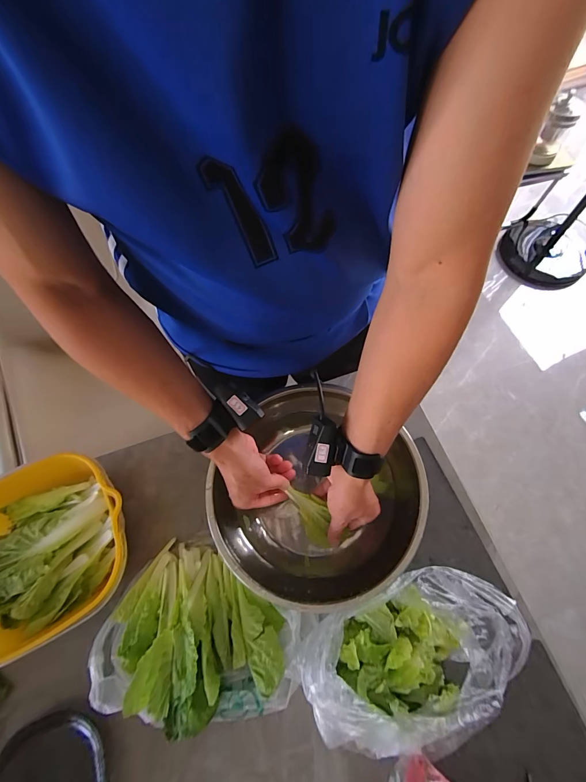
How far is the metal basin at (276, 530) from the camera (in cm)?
50.9
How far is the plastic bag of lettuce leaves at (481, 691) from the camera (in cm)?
41.3
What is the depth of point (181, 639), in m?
0.43
